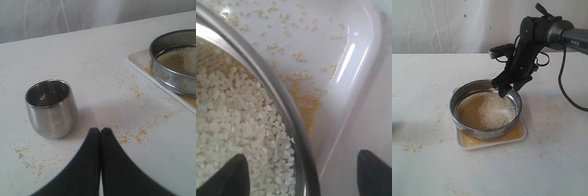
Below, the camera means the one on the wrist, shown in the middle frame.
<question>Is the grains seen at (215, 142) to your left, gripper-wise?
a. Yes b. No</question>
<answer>a.</answer>
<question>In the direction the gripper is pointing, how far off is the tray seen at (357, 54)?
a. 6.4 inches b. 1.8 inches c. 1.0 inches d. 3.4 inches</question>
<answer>b.</answer>
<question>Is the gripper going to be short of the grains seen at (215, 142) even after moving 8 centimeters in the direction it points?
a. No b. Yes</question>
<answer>a.</answer>
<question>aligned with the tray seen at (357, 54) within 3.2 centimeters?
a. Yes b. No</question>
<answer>b.</answer>
